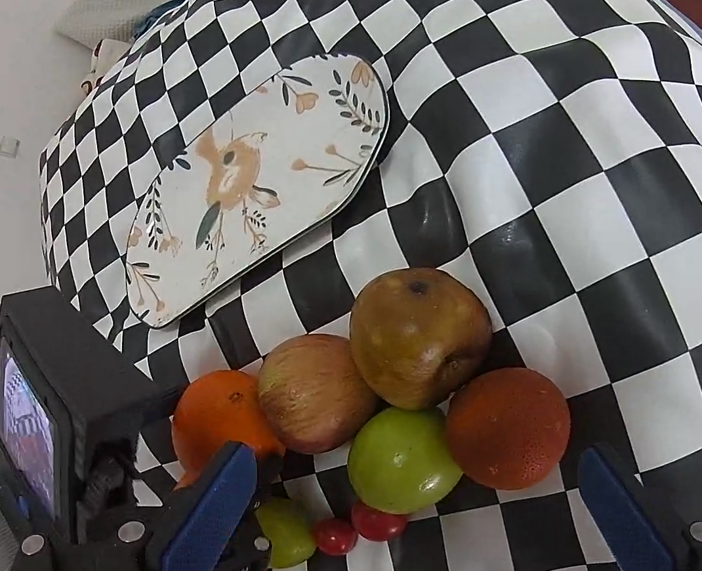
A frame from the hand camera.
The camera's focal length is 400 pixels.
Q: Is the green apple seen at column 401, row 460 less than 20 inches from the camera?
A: Yes
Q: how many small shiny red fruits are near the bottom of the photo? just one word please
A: two
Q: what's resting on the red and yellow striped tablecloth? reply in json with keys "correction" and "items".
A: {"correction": "the tablecloth is black and white checkered, not red and yellow striped", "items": ["fruit", "a floral board or tray"]}
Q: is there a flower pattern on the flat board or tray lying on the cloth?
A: yes, it's decorated with flowers and leafy sprigs.
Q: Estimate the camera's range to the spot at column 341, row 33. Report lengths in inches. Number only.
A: 11.5
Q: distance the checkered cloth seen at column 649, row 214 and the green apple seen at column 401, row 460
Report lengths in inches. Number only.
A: 6.4
